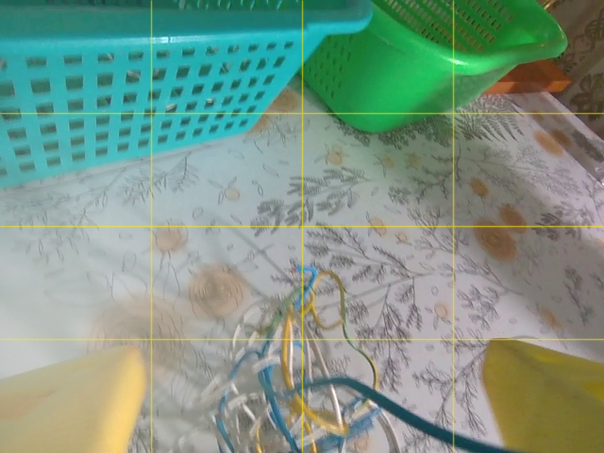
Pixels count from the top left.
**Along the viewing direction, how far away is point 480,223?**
29.3 cm

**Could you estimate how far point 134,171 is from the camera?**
20.7 cm

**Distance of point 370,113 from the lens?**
27.8 cm

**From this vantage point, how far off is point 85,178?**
19.4 cm

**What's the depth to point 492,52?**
23.5 cm

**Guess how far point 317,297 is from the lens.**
20.4 cm

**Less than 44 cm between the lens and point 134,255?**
yes

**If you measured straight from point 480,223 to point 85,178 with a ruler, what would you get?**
27.7 cm

